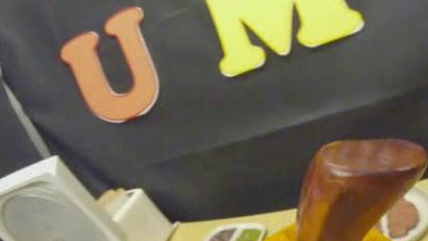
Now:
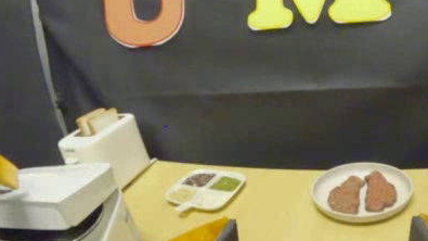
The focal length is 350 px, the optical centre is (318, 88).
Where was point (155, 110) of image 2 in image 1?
[162, 176]
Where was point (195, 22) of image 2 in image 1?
[171, 82]
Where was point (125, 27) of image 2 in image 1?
[106, 104]
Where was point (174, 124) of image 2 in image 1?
[185, 186]
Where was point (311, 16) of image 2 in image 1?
[282, 48]
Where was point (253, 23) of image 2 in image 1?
[226, 70]
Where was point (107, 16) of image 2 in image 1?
[86, 97]
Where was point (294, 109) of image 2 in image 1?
[297, 144]
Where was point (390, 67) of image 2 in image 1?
[381, 79]
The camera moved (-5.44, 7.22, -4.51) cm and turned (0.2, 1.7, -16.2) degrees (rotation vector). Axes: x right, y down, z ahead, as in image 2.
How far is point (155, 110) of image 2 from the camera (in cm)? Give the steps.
In image 1: (162, 176)
Lens distortion: too large to triangulate
Estimated depth ≈ 92.7 cm
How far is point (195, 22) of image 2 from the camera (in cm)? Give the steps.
In image 1: (171, 82)
Lens distortion: too large to triangulate
Estimated depth ≈ 87.8 cm
